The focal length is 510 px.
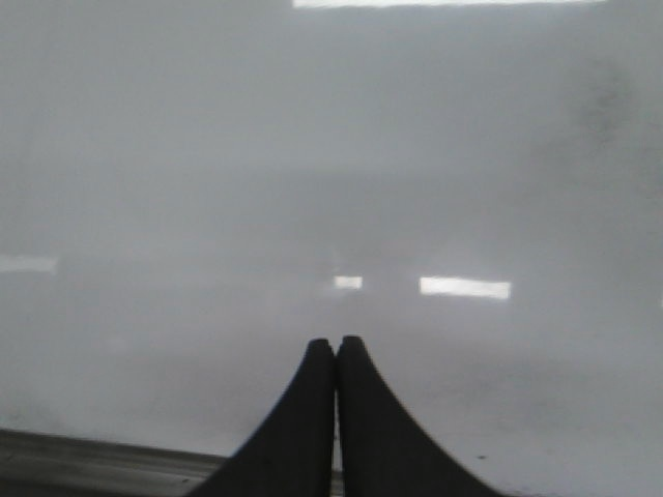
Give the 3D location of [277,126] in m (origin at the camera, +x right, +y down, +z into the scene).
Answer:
(-0.022, -0.042, 0.193)

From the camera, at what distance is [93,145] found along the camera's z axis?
201mm

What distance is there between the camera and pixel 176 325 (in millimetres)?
196

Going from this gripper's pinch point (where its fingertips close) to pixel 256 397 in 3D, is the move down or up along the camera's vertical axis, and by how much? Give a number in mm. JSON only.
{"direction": "down", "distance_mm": 29}

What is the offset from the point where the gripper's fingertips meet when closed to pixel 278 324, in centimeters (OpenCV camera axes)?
(-2.2, 0.1, 7.5)

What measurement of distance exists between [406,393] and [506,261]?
60 mm

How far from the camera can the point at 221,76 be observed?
19.6cm

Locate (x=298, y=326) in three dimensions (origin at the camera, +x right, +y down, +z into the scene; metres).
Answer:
(-0.014, 0.034, 0.191)

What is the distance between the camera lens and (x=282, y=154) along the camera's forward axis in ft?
0.633

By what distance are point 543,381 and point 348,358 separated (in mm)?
111

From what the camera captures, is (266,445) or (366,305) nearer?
(266,445)

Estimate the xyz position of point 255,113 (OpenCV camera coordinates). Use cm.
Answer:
(-3.1, -4.8, 19.4)

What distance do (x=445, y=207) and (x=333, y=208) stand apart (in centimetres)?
4.2

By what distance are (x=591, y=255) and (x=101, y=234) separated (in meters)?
0.183

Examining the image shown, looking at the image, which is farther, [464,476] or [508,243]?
[508,243]

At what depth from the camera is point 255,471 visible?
6.7cm

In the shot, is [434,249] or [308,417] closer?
[308,417]

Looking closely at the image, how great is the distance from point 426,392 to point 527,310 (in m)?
0.047

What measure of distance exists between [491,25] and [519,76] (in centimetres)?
2.1

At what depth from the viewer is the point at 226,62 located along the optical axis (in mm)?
196

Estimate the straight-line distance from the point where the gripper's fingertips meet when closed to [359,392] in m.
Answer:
0.031

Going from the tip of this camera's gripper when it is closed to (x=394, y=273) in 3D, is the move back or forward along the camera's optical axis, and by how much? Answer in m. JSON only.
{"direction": "forward", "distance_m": 0.070}

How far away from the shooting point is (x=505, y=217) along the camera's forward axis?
0.602 feet

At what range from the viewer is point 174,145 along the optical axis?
198 mm

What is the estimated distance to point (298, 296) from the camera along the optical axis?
0.191m
